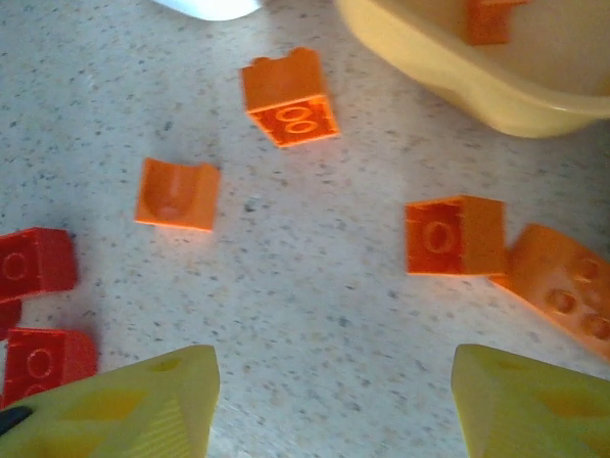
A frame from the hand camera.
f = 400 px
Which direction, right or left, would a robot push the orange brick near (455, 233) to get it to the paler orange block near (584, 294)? Right
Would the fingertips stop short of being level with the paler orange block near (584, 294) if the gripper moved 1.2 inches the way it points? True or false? True
